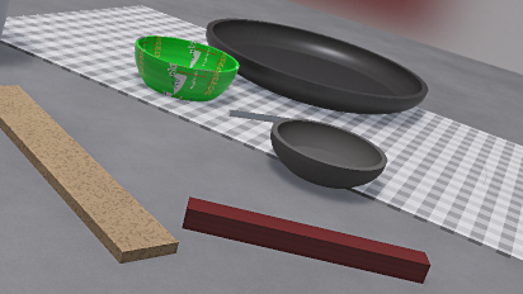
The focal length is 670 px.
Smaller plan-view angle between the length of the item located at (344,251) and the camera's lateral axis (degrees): 0 degrees
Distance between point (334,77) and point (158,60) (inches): 7.4in
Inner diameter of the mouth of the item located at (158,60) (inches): 2.4in
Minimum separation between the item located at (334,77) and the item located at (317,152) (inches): 2.4in
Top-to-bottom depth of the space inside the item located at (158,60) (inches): 0.8in
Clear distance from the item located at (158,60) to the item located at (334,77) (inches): 0.5in
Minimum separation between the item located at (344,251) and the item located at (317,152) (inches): 2.0in
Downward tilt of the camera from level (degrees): 21 degrees
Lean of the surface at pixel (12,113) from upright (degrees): 90 degrees
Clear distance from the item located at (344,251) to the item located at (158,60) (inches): 5.2in
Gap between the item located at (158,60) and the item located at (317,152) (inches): 2.2in
